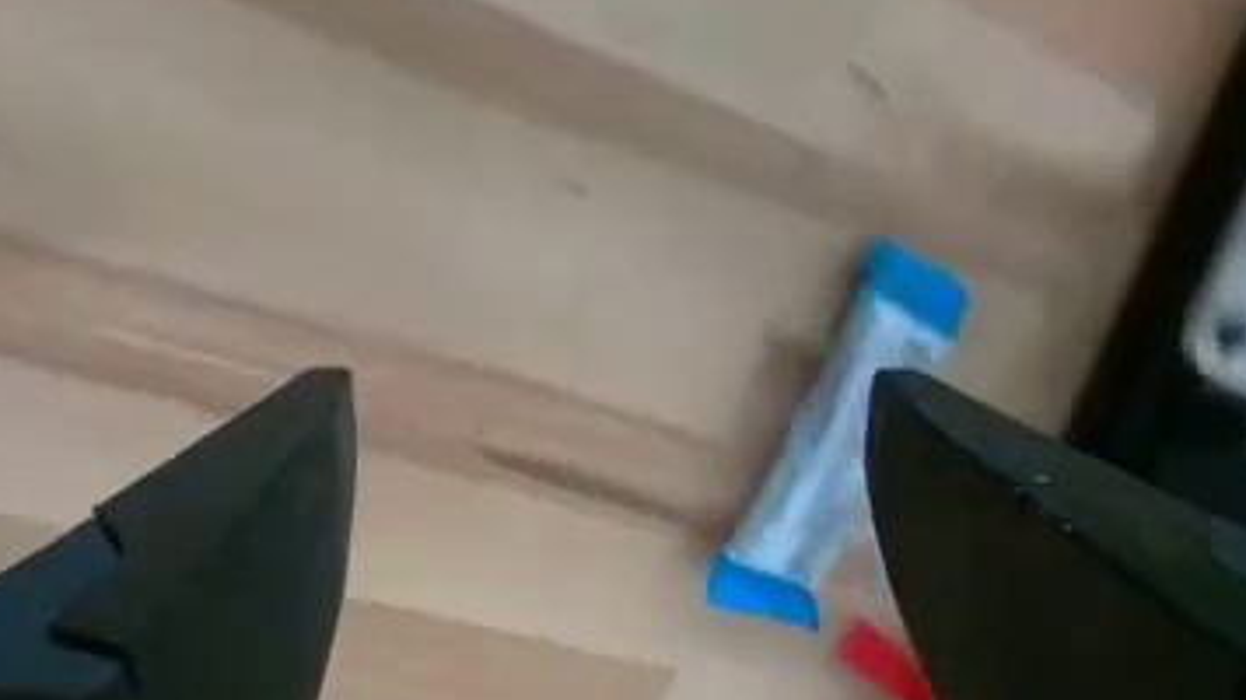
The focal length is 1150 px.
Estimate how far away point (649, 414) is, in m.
0.264
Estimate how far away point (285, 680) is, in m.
0.085
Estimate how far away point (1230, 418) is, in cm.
26.8
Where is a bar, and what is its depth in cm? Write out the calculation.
Pixel: (820, 449)
Edges: (752, 616), (925, 261)
Apparent span = √((925 - 752)² + (616 - 261)²) = 395 px
Physical span ≈ 9.4 cm
Distance = focal length × physical span / apparent span = 1150 × 9.4 / 395 = 27.4 cm
